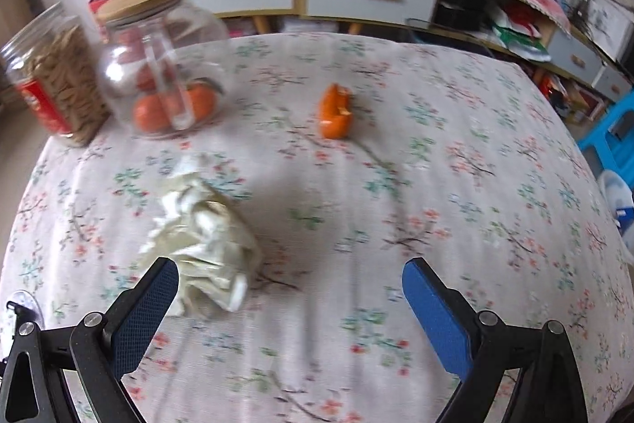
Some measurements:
<question>Assuming the lens faces south, is the crumpled paper wad east or west of the orange peel?
A. west
B. east</question>
<answer>B</answer>
<question>Which side of the image centre has room free of the crumpled paper wad, right or left?
A. left
B. right</question>
<answer>B</answer>
<question>Scanning this photo from top to bottom, which do you reach first, the crumpled paper wad or the orange peel?
A. the orange peel
B. the crumpled paper wad</question>
<answer>A</answer>
<question>If a depth cutoff kept only the closer of the crumpled paper wad and the orange peel, would the crumpled paper wad be kept?
A. no
B. yes</question>
<answer>B</answer>
